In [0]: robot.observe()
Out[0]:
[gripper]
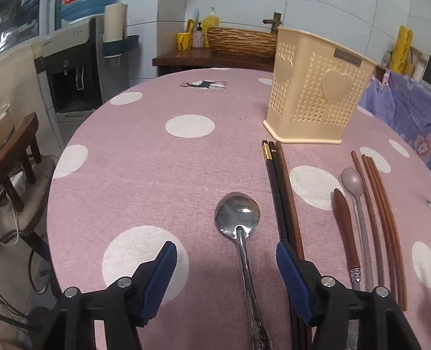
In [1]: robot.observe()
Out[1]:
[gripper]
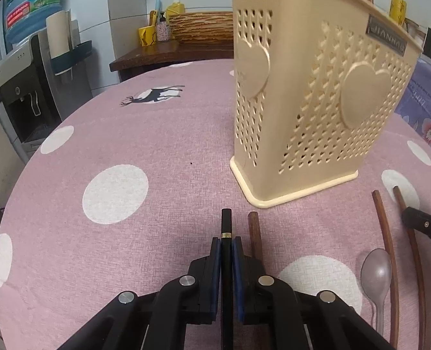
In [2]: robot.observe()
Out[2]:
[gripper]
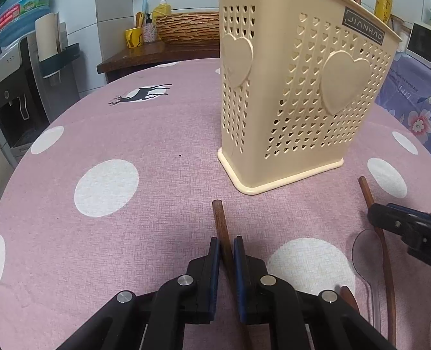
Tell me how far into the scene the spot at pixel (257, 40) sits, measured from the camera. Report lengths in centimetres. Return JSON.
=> {"answer_cm": 7.8}
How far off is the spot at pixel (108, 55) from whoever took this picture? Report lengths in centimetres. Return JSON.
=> {"answer_cm": 63.7}
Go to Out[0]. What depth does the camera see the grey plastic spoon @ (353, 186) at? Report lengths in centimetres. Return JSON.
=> {"answer_cm": 19.4}
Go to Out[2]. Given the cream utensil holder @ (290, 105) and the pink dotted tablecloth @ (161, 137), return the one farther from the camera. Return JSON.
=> {"answer": "pink dotted tablecloth"}
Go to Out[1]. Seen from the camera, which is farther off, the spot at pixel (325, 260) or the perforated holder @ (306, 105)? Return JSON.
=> {"answer": "spot at pixel (325, 260)"}
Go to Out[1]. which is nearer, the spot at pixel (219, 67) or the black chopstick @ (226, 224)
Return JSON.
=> {"answer": "black chopstick @ (226, 224)"}
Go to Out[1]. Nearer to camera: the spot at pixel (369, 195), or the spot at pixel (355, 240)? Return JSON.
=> {"answer": "spot at pixel (355, 240)"}
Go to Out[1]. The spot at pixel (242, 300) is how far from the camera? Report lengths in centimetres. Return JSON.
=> {"answer_cm": 6.3}
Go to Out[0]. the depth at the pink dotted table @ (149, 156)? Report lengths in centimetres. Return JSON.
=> {"answer_cm": 22.3}
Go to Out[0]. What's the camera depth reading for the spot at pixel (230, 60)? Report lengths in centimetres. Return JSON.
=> {"answer_cm": 71.9}
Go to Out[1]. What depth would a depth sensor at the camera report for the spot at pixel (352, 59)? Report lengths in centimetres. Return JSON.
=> {"answer_cm": 6.8}
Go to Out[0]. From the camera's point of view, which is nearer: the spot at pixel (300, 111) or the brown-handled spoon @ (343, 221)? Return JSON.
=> {"answer": "brown-handled spoon @ (343, 221)"}
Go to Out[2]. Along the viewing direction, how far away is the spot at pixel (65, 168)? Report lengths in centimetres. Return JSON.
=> {"answer_cm": 18.1}
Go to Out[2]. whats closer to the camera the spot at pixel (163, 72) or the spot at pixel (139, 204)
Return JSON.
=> {"answer": "spot at pixel (139, 204)"}
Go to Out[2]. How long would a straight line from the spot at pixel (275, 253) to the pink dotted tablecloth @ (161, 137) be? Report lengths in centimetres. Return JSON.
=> {"answer_cm": 16.5}
